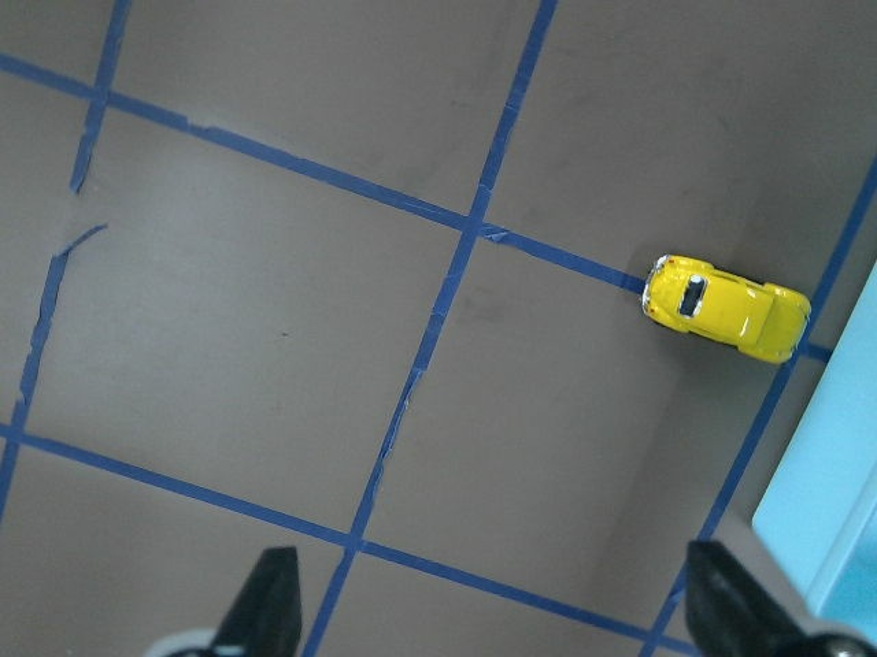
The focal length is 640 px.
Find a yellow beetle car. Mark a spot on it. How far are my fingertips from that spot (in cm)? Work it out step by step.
Where the fingertips would meet: at (488, 557), depth ≈ 16.0 cm
Yellow beetle car: at (692, 297), depth ≈ 39.2 cm
Forward = object depth − fingertip depth = 39.2 − 16.0 = 23.2 cm
Right of the fingertips ≈ 14.3 cm
Down from the fingertips ≈ -7.7 cm
Straight-line distance = √(forward² + right² + down²) = √(23.2² + 14.3² + (-7.7)²) = 28.3 cm
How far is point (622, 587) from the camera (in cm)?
47.2
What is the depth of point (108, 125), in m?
0.399
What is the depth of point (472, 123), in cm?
40.2
